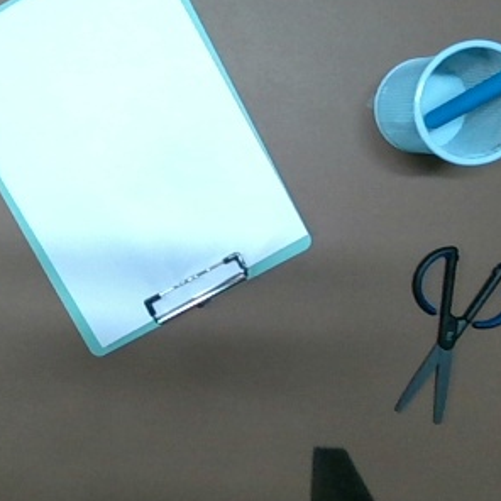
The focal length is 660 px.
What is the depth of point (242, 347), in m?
0.593
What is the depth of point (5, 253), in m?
0.583
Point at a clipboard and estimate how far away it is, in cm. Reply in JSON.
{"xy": [90, 93], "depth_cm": 56.4}
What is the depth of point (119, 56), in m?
0.560
